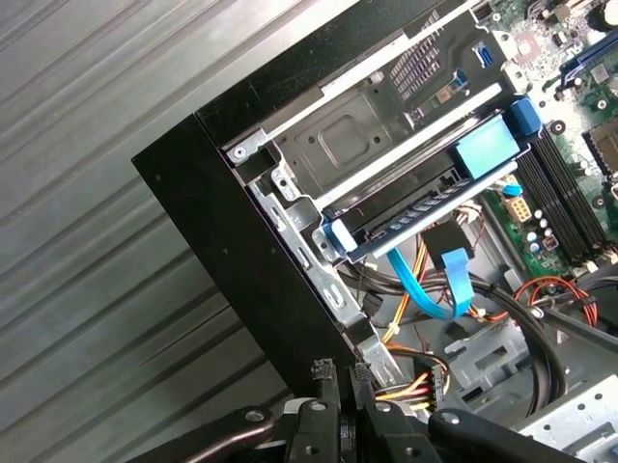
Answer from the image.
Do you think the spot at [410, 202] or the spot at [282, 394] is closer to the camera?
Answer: the spot at [410, 202]
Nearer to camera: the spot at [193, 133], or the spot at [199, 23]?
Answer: the spot at [193, 133]
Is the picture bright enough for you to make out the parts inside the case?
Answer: Yes, the scene is lit well enough to make out the parts, though fine details are a little soft.
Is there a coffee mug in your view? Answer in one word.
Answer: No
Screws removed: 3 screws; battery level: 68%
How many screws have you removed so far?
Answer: 3 screws
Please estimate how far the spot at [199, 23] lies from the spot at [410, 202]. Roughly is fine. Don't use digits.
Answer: ten inches
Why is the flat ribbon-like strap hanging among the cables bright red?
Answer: It's blue, not red.
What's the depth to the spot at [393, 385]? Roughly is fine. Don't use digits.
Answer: seven inches
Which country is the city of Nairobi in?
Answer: Kenya
